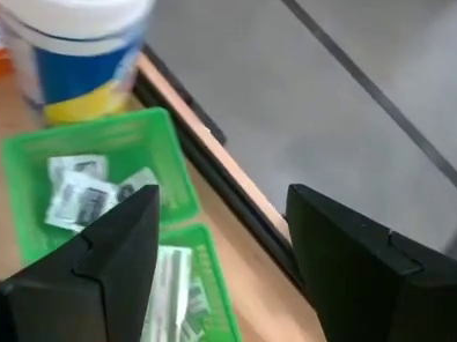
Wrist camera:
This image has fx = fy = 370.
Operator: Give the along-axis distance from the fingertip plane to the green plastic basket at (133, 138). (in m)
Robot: 0.270
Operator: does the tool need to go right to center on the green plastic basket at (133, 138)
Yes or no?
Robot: No.
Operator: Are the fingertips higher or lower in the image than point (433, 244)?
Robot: Higher.
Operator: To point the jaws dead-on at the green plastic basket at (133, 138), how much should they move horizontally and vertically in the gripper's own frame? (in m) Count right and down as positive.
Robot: (-0.072, 0.087)
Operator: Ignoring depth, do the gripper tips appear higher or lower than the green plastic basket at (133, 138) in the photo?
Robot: Lower.
